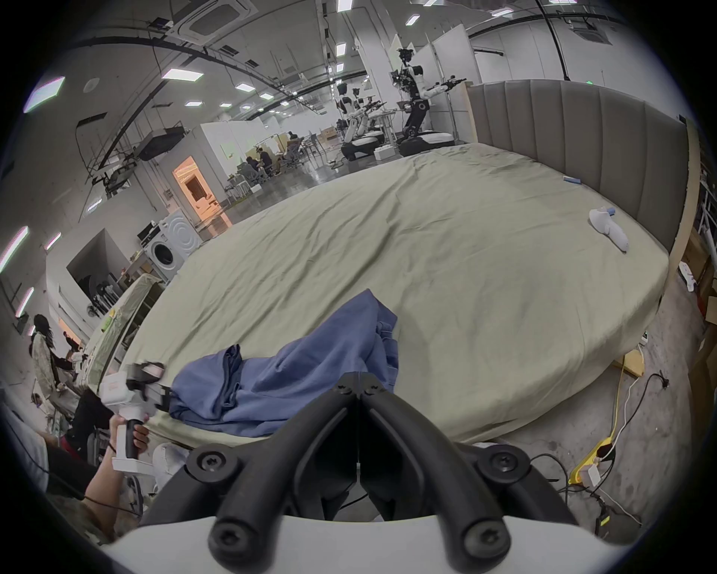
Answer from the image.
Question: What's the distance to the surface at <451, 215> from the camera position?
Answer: 44.2cm.

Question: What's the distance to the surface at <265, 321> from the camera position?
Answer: 38.6cm.

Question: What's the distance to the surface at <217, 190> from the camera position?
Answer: 587.8cm.

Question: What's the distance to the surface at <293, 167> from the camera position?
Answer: 593.3cm.

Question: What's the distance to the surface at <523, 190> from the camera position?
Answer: 43.2cm.

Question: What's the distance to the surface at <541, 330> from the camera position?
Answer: 20.4cm.

